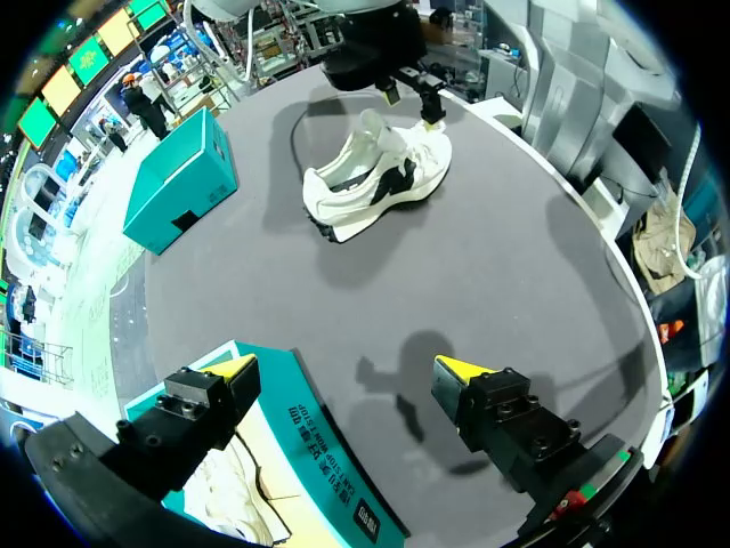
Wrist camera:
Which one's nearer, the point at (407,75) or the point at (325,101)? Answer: Closer: the point at (407,75)
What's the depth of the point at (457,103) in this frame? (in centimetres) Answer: Its depth is about 49.5cm.
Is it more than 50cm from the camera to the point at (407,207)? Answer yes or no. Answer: no
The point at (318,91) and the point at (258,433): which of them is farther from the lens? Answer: The point at (318,91).
